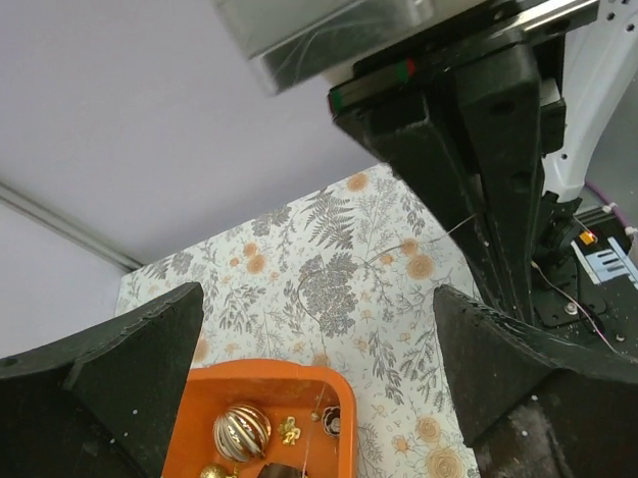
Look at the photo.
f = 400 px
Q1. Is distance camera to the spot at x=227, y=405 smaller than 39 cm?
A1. no

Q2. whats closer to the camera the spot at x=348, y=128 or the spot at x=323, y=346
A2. the spot at x=348, y=128

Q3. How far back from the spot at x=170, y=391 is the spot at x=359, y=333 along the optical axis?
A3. around 45.7 cm

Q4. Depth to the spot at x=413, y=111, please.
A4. around 12.1 cm

